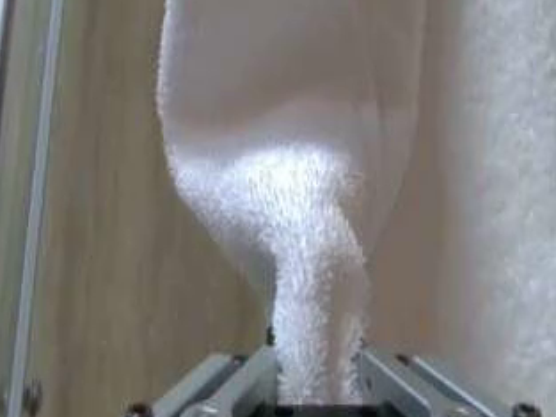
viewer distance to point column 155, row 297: 980 millimetres
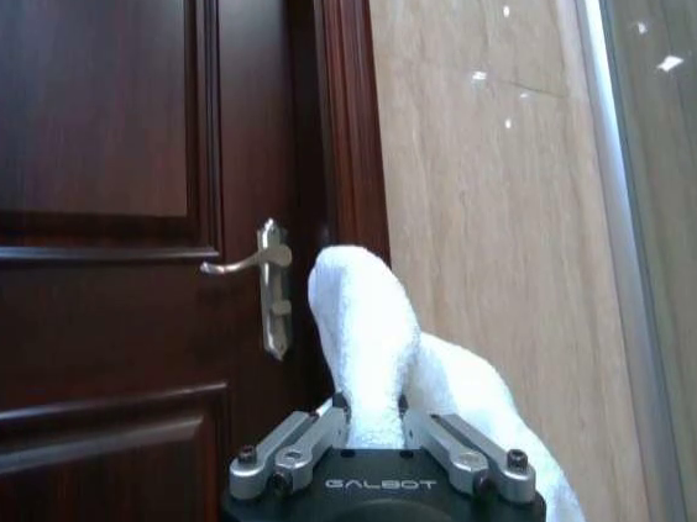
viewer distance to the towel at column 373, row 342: 221 millimetres
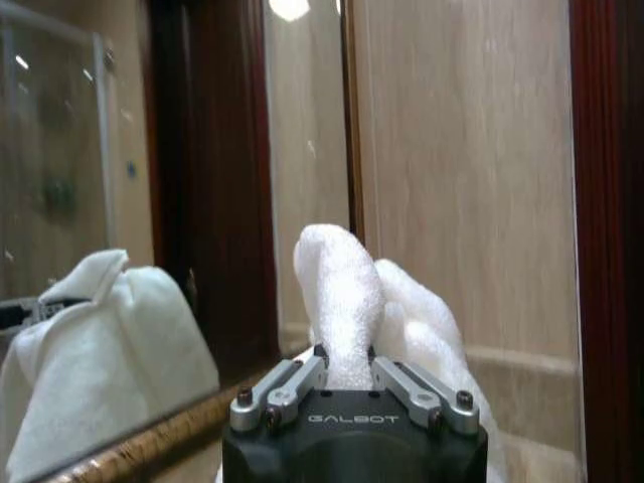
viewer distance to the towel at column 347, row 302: 215 millimetres
